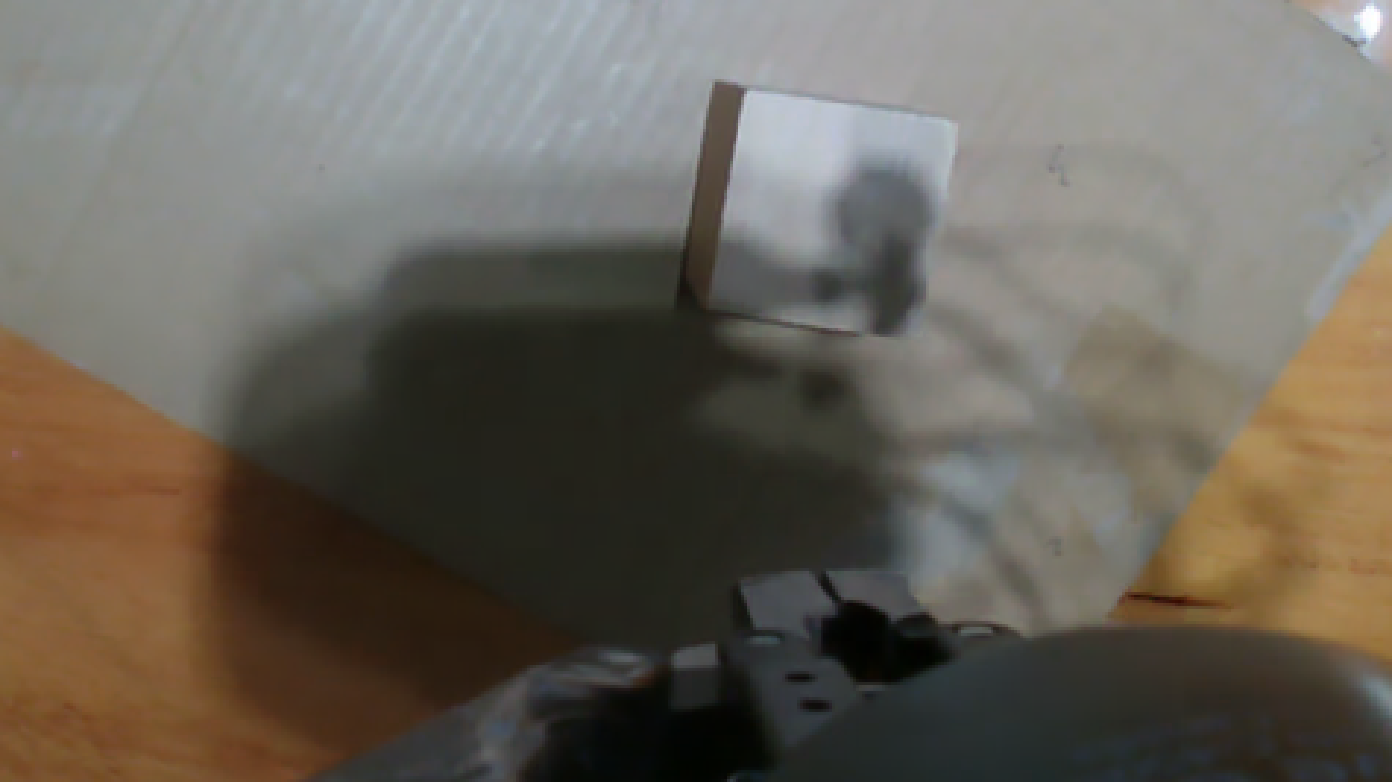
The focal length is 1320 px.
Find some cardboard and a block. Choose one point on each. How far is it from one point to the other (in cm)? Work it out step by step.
Cardboard: at (312, 185), depth ≈ 39.8 cm
Block: at (824, 171), depth ≈ 34.9 cm
Offset in the image plane ≈ 14.5 cm
Depth offset = 39.8 − 34.9 = 4.9 cm
Distance = √(offset in the image plane² + depth offset²) = √(14.5² + 4.9²) = 15.3 cm
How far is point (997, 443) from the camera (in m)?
0.43
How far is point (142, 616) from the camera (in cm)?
42.5
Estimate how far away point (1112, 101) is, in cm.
41.1
